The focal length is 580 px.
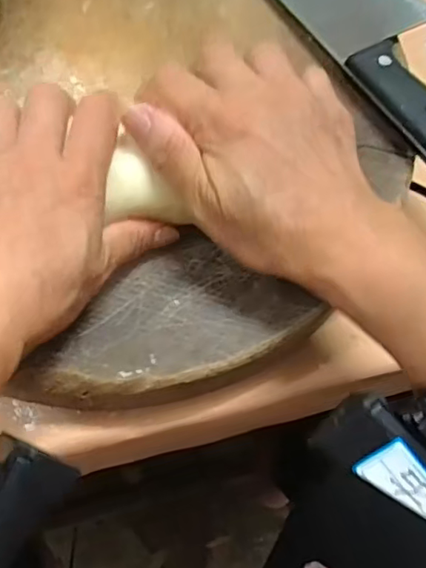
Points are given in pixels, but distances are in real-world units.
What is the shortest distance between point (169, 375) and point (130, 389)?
0.021m

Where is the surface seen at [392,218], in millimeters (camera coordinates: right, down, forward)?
(75, -26, 265)

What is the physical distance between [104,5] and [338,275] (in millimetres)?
232

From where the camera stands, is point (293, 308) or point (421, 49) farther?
point (421, 49)

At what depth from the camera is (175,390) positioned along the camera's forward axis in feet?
1.043

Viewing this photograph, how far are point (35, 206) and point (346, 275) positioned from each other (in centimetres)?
13.3

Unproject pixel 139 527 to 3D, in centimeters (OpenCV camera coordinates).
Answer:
(-12.3, 41.5, 91.8)

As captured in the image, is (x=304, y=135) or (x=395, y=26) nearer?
(x=304, y=135)

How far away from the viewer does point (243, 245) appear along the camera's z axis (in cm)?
26.9

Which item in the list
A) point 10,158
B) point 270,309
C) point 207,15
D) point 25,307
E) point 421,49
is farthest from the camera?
point 421,49

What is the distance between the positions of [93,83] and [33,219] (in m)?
0.142

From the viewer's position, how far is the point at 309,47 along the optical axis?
1.232 ft

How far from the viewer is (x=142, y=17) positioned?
372 mm

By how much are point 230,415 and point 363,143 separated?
0.568 ft

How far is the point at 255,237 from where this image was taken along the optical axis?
264 mm

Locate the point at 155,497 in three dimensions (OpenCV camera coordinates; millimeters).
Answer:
(-97, 367, 938)

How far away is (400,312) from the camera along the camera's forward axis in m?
0.246

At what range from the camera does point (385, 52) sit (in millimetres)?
362

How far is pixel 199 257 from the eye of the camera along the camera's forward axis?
30.8 centimetres

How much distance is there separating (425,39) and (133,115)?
28.1 cm

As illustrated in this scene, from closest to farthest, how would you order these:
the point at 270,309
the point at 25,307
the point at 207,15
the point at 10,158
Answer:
the point at 25,307, the point at 10,158, the point at 270,309, the point at 207,15

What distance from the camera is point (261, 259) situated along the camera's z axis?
0.885 ft
